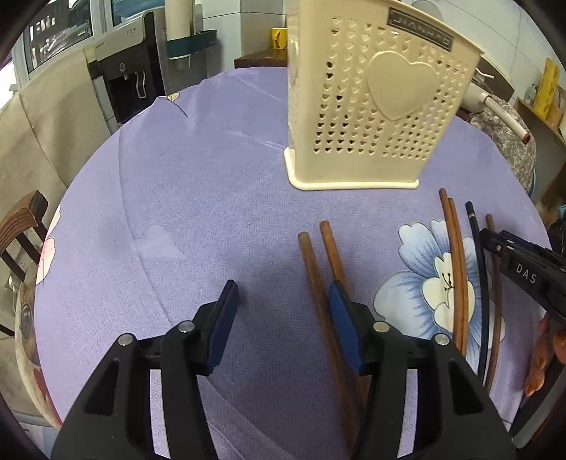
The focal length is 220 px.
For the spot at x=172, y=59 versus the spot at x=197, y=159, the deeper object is the spot at x=172, y=59.
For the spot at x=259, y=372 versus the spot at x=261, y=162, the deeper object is the spot at x=261, y=162.
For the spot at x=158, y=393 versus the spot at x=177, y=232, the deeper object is the spot at x=177, y=232.
